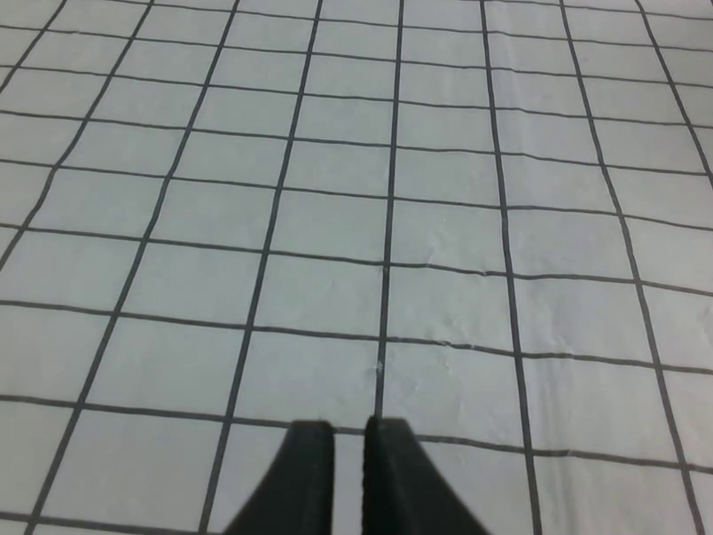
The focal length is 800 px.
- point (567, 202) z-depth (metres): 0.349
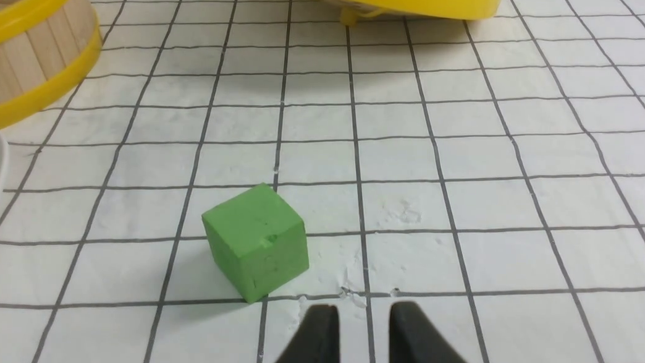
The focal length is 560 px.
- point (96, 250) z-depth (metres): 0.291
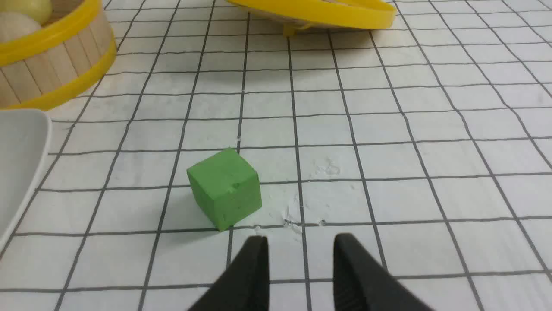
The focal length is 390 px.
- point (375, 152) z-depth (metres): 0.317
